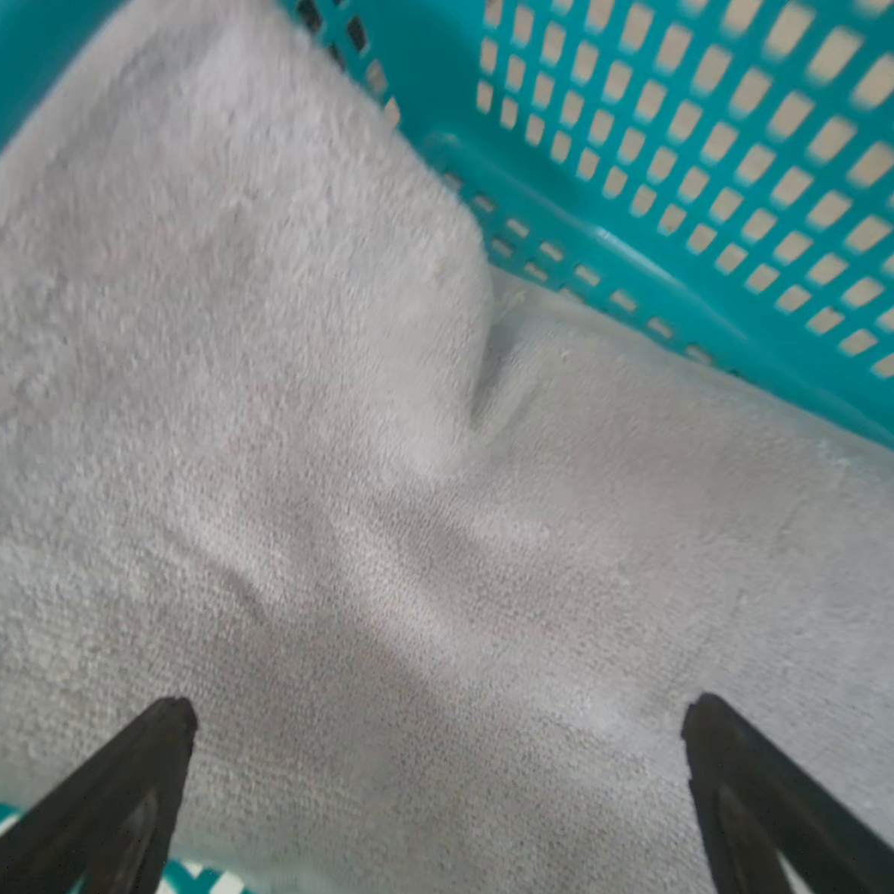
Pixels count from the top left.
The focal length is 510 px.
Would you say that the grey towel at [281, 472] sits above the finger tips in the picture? Yes.
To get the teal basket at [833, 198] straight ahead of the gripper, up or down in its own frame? Up.
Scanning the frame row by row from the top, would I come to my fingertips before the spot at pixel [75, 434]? No.
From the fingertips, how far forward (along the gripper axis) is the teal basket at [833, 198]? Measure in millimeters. 72 millimeters.
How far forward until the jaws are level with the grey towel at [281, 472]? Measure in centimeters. 6.1 centimeters.
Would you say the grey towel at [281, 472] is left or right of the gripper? Left.
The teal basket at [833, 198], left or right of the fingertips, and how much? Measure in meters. Right: 0.097 meters.
